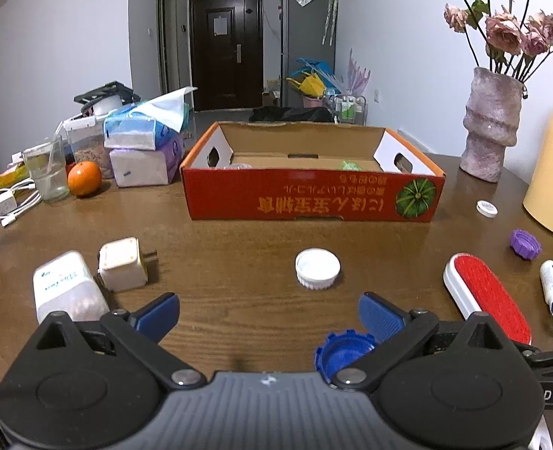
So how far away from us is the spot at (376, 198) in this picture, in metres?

approx. 0.326 m

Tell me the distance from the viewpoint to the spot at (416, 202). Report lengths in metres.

approx. 0.329 m

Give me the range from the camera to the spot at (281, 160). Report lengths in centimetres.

approx. 51.2 cm

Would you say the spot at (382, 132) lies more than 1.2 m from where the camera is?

no

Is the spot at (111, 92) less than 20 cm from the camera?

no

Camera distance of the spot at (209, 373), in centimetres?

approx. 18.1 cm

